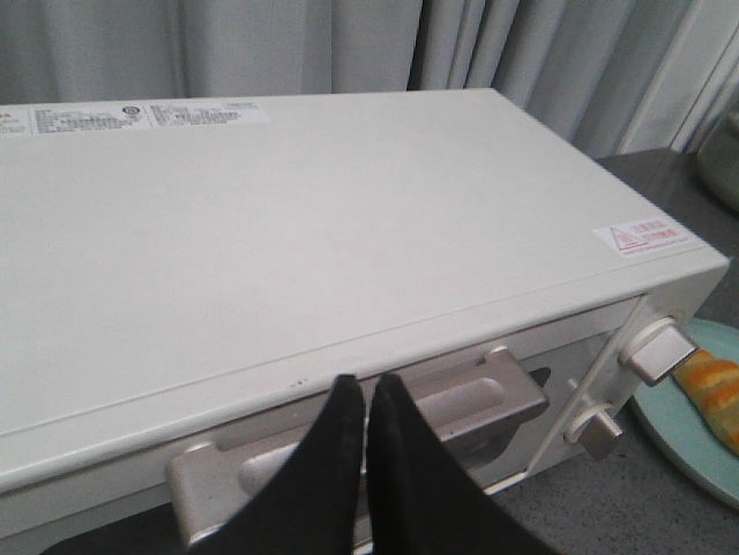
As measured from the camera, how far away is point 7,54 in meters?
0.402

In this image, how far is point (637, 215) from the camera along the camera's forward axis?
0.989 feet

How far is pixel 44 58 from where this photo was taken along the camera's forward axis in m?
0.415

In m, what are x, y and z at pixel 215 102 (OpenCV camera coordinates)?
(-0.084, -0.083, 0.312)

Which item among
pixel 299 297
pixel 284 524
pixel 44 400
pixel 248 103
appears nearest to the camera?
pixel 284 524

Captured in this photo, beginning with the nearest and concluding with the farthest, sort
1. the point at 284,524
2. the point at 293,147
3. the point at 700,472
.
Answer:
the point at 284,524
the point at 293,147
the point at 700,472

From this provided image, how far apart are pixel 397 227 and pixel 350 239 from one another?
25 mm

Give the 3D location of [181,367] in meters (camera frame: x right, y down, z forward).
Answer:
(-0.058, 0.035, 0.176)

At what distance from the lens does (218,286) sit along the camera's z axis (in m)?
0.205

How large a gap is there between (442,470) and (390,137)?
262 mm

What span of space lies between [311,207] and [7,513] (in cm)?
15.3

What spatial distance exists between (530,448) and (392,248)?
0.583 feet

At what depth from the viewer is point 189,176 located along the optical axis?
25.5cm

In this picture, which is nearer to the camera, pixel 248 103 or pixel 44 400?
pixel 44 400

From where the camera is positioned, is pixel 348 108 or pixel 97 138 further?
pixel 348 108

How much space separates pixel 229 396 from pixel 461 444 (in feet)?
0.268

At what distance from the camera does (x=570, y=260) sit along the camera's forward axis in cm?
25.9

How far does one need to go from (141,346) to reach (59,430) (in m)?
0.033

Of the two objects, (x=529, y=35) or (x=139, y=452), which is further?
(x=529, y=35)

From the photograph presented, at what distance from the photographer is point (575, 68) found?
672 mm

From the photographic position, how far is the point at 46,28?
1.299ft

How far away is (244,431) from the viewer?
0.588 ft

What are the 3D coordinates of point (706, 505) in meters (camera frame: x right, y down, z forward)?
(0.235, 0.175, 0.400)
